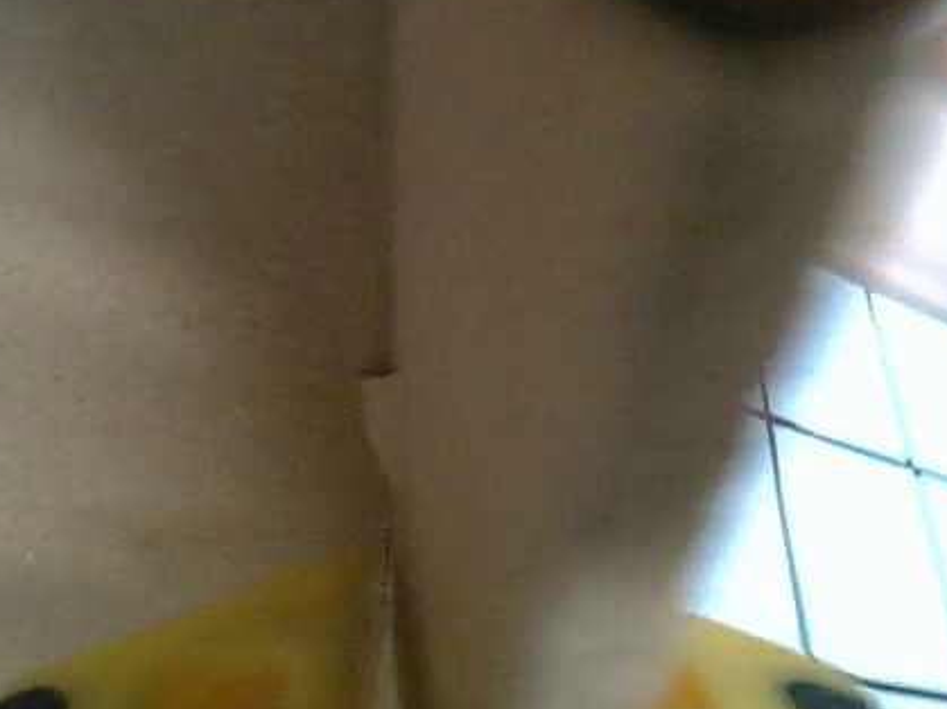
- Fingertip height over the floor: 145 mm
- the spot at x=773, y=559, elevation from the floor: 0 mm
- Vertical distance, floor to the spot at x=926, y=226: 31 mm
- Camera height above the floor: 229 mm
